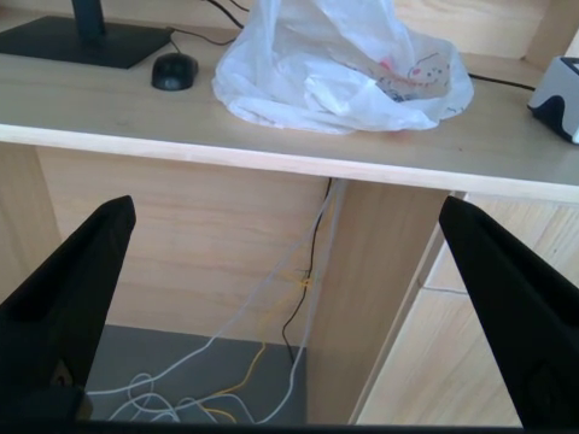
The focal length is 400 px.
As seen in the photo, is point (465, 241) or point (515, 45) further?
point (515, 45)

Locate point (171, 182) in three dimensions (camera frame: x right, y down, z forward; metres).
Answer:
(-0.269, -0.078, 0.872)

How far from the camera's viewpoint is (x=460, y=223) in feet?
0.41

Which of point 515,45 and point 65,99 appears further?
point 515,45

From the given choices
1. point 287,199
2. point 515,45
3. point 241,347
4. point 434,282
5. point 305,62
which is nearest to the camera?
point 305,62

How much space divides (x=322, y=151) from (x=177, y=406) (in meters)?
0.92

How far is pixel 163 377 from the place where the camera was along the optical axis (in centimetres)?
105.9

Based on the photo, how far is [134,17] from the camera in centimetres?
67.8

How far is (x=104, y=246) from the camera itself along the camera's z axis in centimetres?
9.9

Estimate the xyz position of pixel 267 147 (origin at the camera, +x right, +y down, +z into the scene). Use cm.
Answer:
(-2.2, -6.4, 36.3)

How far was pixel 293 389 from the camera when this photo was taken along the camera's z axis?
1072 millimetres

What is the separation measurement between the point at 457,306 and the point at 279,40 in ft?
1.16

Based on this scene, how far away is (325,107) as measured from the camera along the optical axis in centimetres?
35.0

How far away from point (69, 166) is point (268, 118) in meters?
0.67

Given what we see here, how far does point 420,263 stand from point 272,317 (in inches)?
28.69

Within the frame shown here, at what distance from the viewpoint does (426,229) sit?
0.44 meters

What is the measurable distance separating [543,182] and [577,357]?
13.85 inches

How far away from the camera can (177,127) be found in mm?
375

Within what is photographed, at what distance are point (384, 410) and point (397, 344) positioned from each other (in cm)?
14.9

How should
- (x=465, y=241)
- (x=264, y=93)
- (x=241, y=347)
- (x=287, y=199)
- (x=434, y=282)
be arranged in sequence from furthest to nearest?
(x=241, y=347)
(x=287, y=199)
(x=434, y=282)
(x=264, y=93)
(x=465, y=241)

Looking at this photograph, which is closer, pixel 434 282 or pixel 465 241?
pixel 465 241

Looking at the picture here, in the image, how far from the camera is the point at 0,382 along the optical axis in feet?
0.20

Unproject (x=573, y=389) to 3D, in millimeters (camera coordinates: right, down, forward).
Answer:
(53, 32, 76)
